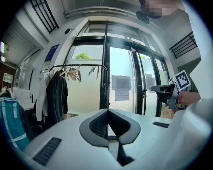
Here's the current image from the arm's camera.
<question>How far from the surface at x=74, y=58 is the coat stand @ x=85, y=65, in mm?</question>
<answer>Approximately 775 millimeters.</answer>
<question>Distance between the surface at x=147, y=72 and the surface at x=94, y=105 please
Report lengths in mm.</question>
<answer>Approximately 1574 millimeters.</answer>
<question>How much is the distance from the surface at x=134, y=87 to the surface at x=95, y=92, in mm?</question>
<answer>Approximately 842 millimeters.</answer>
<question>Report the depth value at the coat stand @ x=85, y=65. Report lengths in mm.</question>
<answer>Approximately 674 millimeters.</answer>
